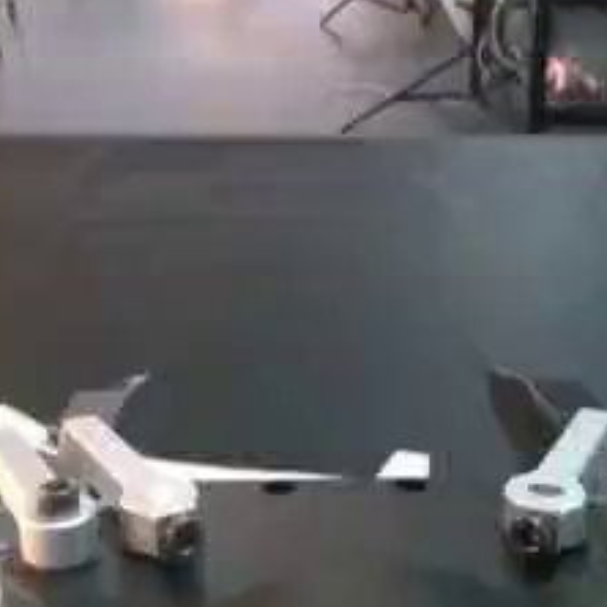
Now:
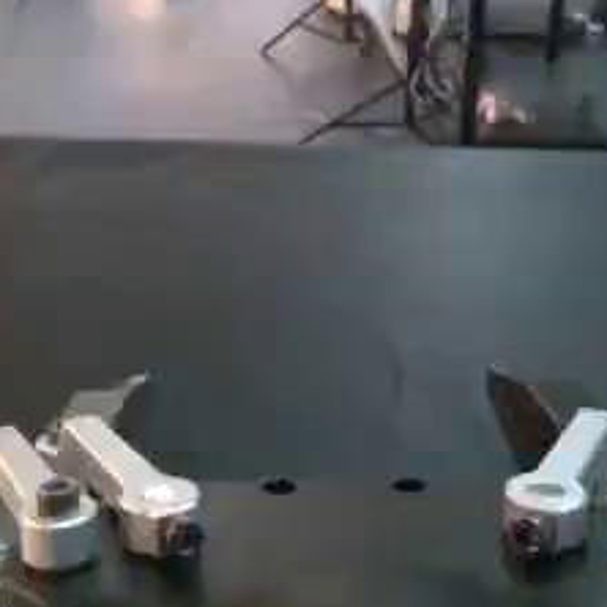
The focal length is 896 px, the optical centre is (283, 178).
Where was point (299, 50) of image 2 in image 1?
[359, 21]
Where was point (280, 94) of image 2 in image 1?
[341, 68]
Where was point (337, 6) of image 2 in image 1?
out of view
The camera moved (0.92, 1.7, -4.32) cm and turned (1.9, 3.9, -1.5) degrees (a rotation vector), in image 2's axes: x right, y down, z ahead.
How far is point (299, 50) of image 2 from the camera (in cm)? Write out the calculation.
In image 1: (359, 21)
Lens distortion: small
With the camera's turn undone = (359, 21) rotated by (-1.9, -3.9, 1.5) degrees = (301, 53)
Shift in y = 53 - 50 = 3 px, too small to triangulate
Depth ~ 368.7 cm
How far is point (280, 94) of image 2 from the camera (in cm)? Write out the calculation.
In image 1: (341, 68)
Lens distortion: small
With the camera's turn undone = (341, 68) rotated by (-1.9, -3.9, 1.5) degrees = (282, 99)
Shift in y = 99 - 94 = 5 px, too small to triangulate
Depth ~ 320.5 cm
